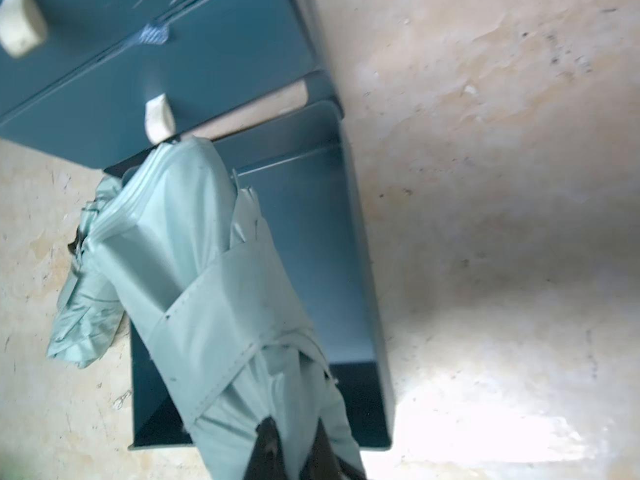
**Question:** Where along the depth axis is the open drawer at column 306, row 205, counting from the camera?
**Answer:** About 273 mm.

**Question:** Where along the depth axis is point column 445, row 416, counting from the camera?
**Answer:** About 232 mm.

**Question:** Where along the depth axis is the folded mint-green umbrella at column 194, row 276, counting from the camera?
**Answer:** About 113 mm.

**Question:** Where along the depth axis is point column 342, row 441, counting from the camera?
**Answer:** About 95 mm.

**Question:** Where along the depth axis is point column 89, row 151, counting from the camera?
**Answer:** About 216 mm.

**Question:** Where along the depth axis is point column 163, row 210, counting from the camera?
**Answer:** About 120 mm.

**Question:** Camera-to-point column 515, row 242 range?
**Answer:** Its depth is about 235 mm.

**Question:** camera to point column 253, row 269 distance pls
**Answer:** The camera is 110 mm from point column 253, row 269.

